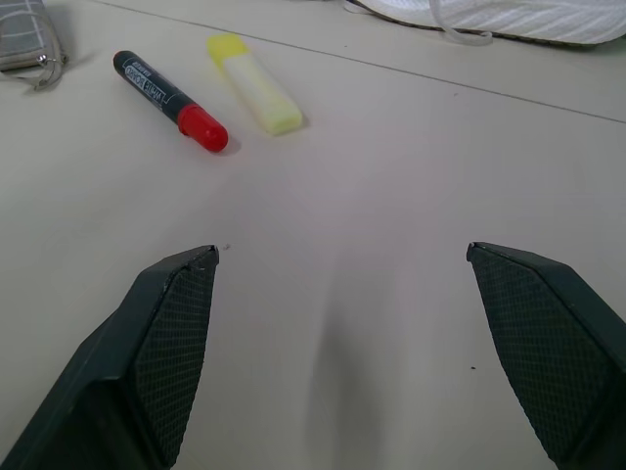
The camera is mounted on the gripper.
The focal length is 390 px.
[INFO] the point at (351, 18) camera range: 14.1 inches.
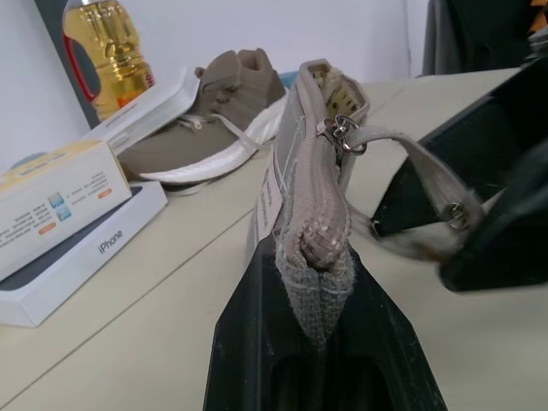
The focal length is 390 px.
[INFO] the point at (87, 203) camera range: 13.0 inches.
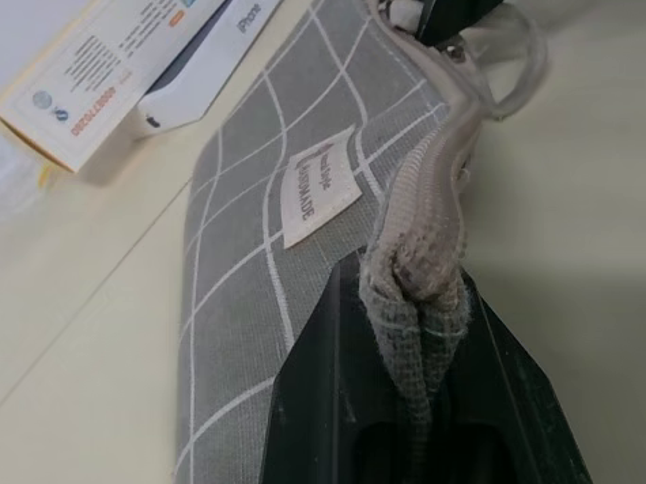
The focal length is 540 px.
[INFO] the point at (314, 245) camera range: 5.0 inches.
